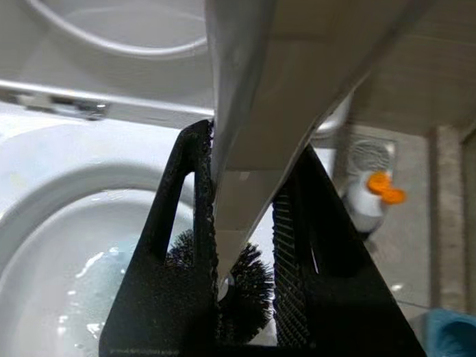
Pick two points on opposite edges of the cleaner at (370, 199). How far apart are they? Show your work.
Physical size ≈ 6.6 cm
Edge pixels: (352, 180), (385, 214)
Apparent size = sqrt((385 - 352)^2 + (214 - 180)^2) = 47 px
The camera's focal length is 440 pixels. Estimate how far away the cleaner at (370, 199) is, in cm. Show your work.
Distance = focal length * physical size / apparent size = 440 * 6.6 / 47 = 61.8 cm
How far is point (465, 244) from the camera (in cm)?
77.5
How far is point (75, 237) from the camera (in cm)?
54.9
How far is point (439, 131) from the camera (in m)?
0.880
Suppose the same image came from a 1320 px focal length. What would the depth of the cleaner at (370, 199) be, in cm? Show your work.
Distance = focal length * physical size / apparent size = 1320 * 6.6 / 47 = 185.4 cm
